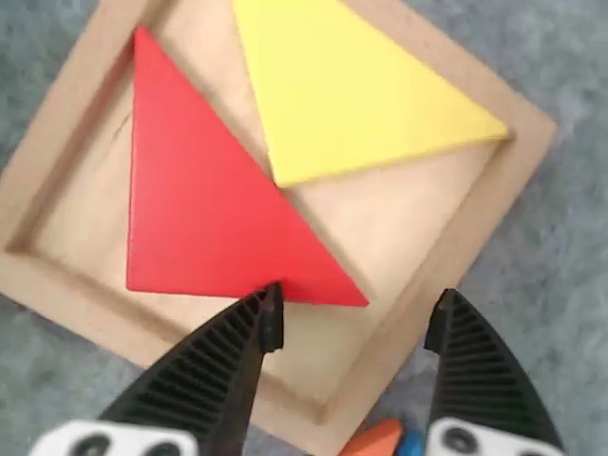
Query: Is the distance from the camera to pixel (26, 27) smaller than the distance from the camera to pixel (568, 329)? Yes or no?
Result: yes
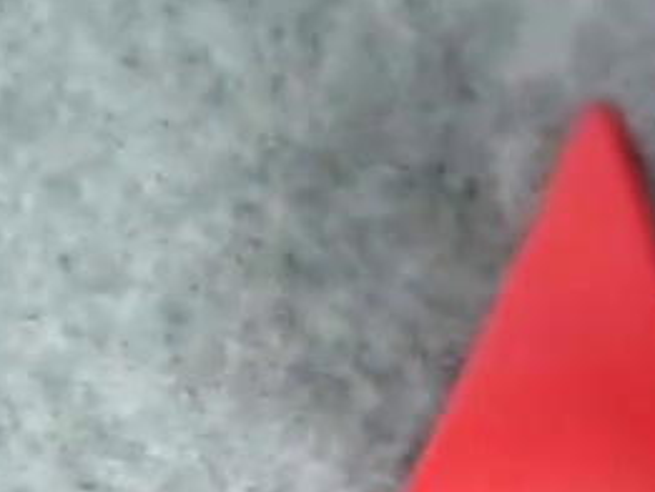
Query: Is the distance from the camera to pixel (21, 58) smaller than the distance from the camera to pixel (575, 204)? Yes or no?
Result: no
